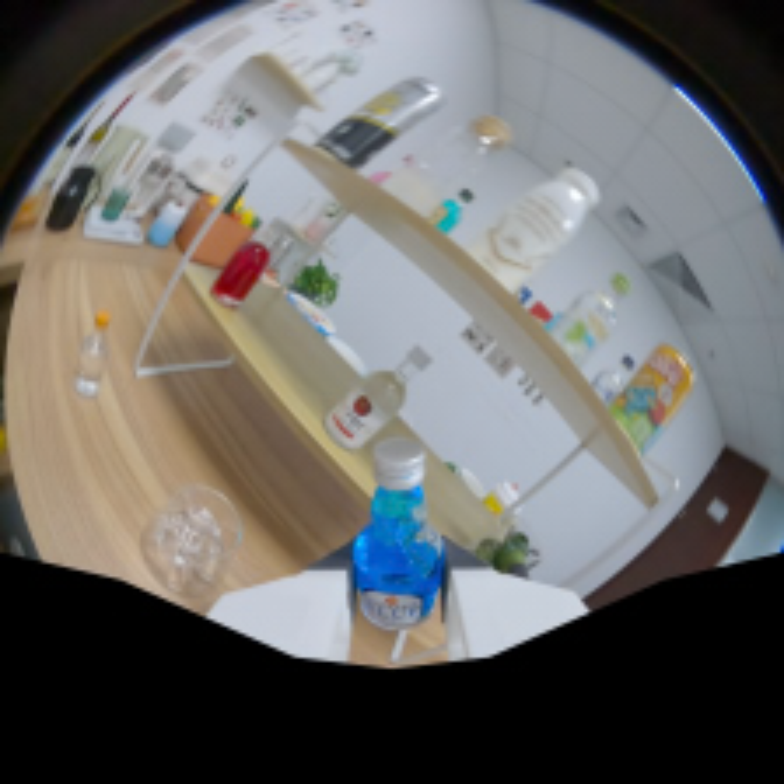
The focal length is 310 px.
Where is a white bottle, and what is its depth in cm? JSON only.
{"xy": [379, 397], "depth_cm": 22.7}
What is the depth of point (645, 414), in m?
0.169
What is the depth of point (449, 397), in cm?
203.7
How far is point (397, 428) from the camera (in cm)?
37.3
